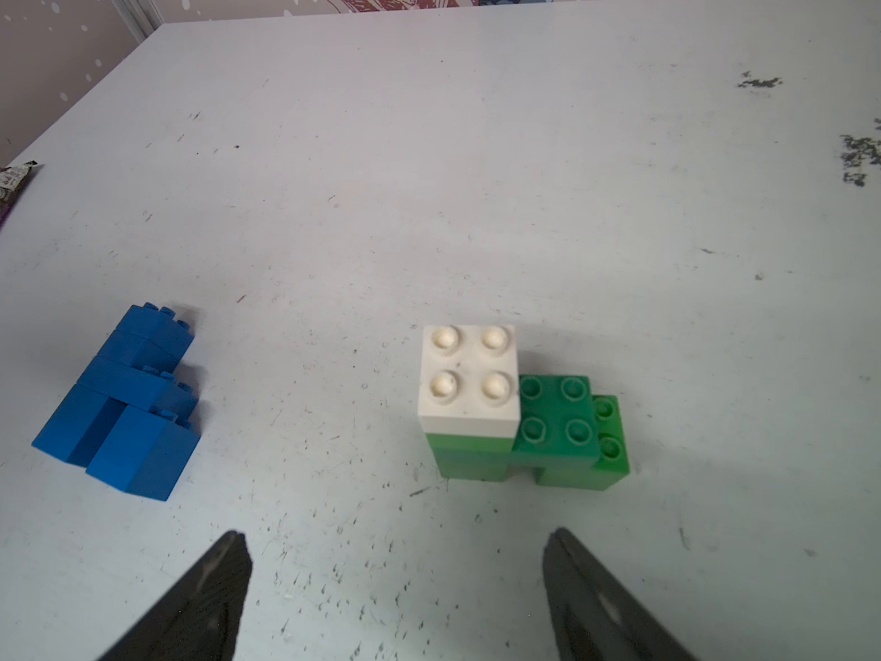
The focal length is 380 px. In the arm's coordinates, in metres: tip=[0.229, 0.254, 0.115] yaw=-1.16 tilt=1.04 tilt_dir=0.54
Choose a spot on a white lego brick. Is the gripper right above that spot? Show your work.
White lego brick: at (468, 382)
Spot straight below the gripper: (444, 569)
Offset right in the picture ≈ 0.020 m
Offset up in the picture ≈ 0.045 m
Picture right, in the arm's axes = (cos(yaw), sin(yaw)) = (cos(-1.16), sin(-1.16)) = (0.399, -0.917)
Picture up, in the arm's axes = (-sin(yaw), cos(yaw)) = (0.917, 0.399)
Move = offset right × picture right + offset up × picture up = 0.020 × (0.399, -0.917) + 0.045 × (0.917, 0.399) = (0.049, 0.000) m
Target = tip + move = (0.229, 0.254) + (0.049, 0.000) = (0.278, 0.254) m
Length of the move = √(0.049² + 0.000²) = 0.049 m
Lined up (within 0.02 m)? 0.049 ≥ 0.02, so no
